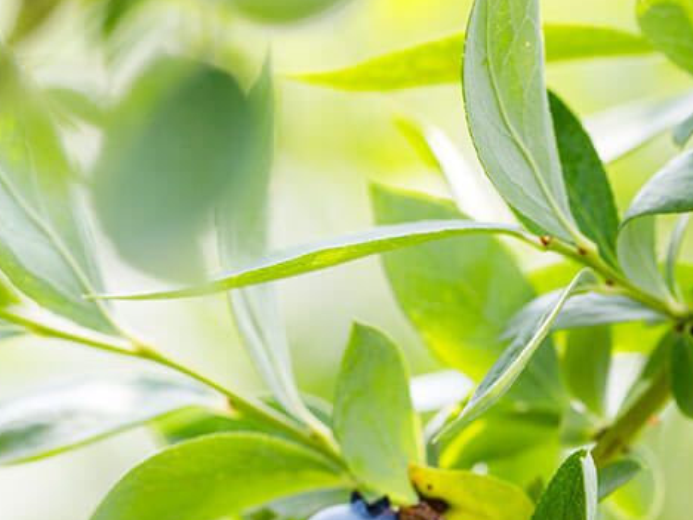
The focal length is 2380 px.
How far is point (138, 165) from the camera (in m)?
0.198
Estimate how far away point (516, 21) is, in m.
0.237
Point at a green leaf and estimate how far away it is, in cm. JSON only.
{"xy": [330, 255], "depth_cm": 23.7}
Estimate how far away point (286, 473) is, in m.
0.267
